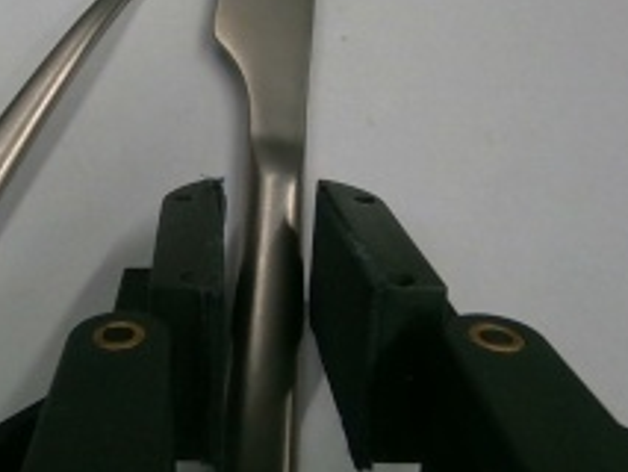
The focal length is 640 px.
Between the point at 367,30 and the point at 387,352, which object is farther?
the point at 367,30

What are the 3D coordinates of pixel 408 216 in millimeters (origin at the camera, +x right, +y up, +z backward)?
(18, 4, -128)

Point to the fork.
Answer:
(30, 119)

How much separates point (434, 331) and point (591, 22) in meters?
0.12

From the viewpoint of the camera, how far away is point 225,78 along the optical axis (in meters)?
0.13

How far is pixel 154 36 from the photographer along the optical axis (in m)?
0.13

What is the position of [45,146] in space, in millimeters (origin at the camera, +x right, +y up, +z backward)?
(-52, 17, -117)

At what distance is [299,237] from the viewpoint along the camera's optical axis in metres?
0.10

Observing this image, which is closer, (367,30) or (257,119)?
(257,119)

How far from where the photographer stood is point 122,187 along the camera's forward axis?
118 millimetres

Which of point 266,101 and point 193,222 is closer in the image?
point 193,222

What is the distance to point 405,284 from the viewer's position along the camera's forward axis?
2.97 inches

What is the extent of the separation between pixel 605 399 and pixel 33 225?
10.5 cm

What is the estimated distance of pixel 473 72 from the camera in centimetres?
14.5

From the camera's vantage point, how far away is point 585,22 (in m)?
0.16

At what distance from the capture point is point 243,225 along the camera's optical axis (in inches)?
4.07

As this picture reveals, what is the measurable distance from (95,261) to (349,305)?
0.173 feet

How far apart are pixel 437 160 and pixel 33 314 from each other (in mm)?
83

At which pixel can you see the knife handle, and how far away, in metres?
[266, 284], 0.095 metres
